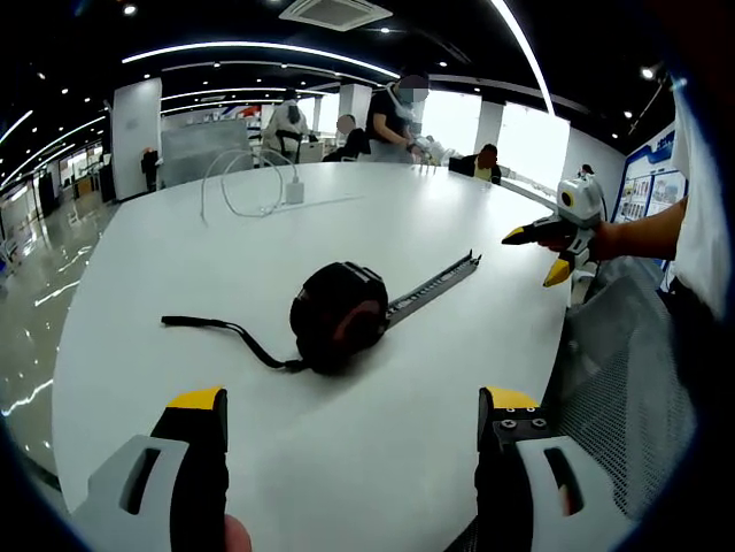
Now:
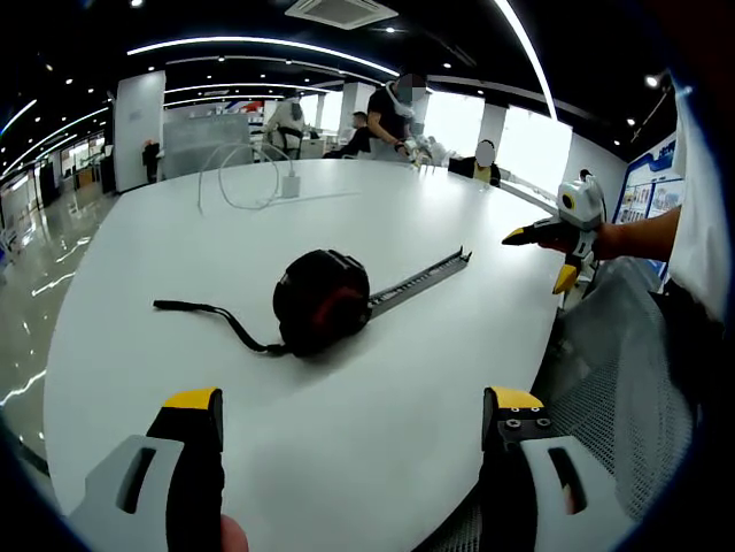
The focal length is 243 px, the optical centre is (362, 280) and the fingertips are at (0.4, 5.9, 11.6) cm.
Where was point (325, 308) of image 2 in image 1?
[345, 323]
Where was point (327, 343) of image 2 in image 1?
[346, 357]
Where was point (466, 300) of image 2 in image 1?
[478, 304]
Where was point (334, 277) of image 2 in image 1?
[355, 292]
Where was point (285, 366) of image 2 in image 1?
[303, 381]
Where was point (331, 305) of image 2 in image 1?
[351, 320]
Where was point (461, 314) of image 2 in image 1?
[473, 319]
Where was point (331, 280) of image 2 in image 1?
[351, 294]
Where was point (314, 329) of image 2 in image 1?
[334, 345]
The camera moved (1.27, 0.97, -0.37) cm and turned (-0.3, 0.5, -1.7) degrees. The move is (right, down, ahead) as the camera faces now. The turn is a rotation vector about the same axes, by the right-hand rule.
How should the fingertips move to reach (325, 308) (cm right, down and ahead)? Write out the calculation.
Same point in image 1: (345, 323)
Lens distortion: small
Corrected for the turn = (345, 323) rotated by (0.3, -0.5, 1.7) degrees = (342, 321)
Disparity in x = 342 − 325 = 17 px
Pixels from centre = 342 − 362 = -20 px
Depth = (focal length × move right − pixels from centre × move ahead) / disparity = (243 × 1.27 − (-20) × (-0.37)) / 17 = (308.61 − 7.4) / 17 = 301.21 / 17 = 17.7 cm
Right of the camera = (x − centre x) × depth / focal length = (325 − 362) × 17.7 / 243 = -2.7 cm
Down from the camera = (y − centre y) × depth / focal length = (308 − 280) × 17.7 / 243 = 2.0 cm
From the fingertips = (right, down, depth) − fingertips = (-2.7, 2.0, 17.7) − (0.4, 5.9, 11.6) = (-3.1, -3.9, 6.1) cm
Would the fingertips close on that exact spot? no
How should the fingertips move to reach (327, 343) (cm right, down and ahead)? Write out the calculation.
Same point in image 1: (346, 357)
Lens distortion: small
Corrected for the turn = (346, 357) rotated by (0.3, -0.5, 1.7) degrees = (342, 355)
Disparity in x = 342 − 327 = 15 px
Pixels from centre = 342 − 362 = -20 px
Depth = (focal length × move right − pixels from centre × move ahead) / disparity = (243 × 1.27 − (-20) × (-0.37)) / 15 = (308.61 − 7.4) / 15 = 301.21 / 15 = 20.1 cm
Right of the camera = (x − centre x) × depth / focal length = (327 − 362) × 20.1 / 243 = -2.9 cm
Down from the camera = (y − centre y) × depth / focal length = (343 − 280) × 20.1 / 243 = 5.2 cm
From the fingertips = (right, down, depth) − fingertips = (-2.9, 5.2, 20.1) − (0.4, 5.9, 11.6) = (-3.3, -0.7, 8.5) cm
Would the fingertips close on that exact spot? no
